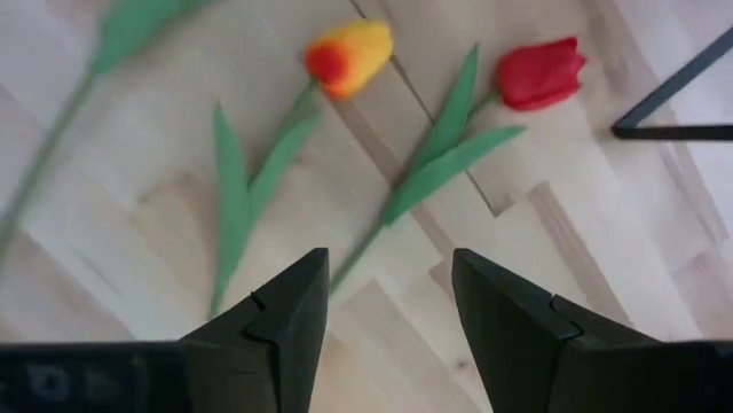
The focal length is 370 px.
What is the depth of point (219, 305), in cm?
24.2
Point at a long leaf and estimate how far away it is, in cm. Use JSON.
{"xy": [126, 21], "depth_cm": 18.6}
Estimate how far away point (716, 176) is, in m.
0.287
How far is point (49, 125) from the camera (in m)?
0.198
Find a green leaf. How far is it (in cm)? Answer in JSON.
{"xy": [426, 179], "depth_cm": 24.0}
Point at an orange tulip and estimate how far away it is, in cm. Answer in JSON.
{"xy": [347, 55], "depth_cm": 19.7}
